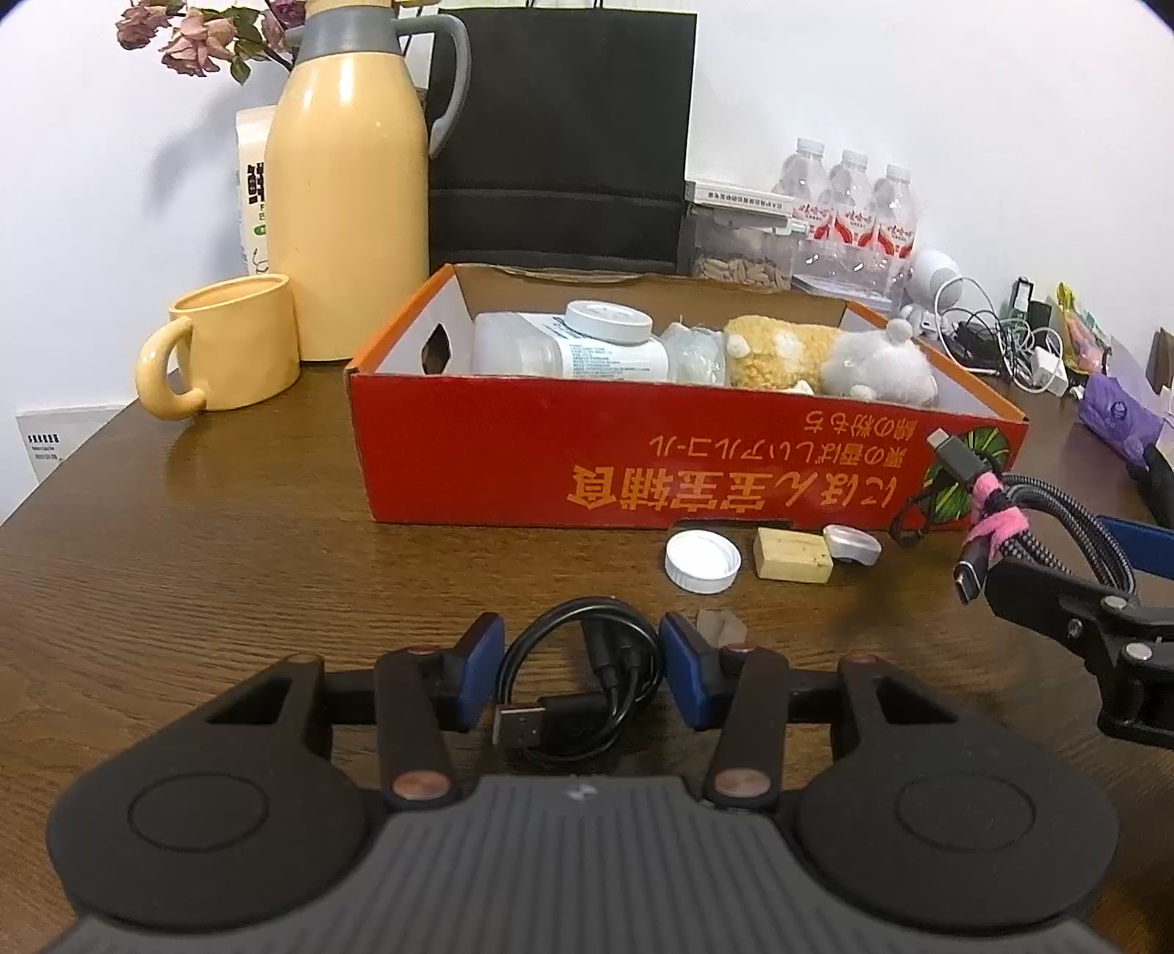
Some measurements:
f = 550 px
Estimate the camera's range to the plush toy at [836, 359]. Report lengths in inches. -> Estimated at 11.4 in.
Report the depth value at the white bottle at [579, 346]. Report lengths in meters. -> Roughly 0.226 m.
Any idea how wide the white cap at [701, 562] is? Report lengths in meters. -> About 0.031 m across.
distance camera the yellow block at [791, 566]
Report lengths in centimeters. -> Approximately 20.9 cm.
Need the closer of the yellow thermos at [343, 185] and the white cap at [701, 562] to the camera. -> The white cap, I think.
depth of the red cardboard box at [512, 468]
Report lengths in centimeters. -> About 21.5 cm from the camera.
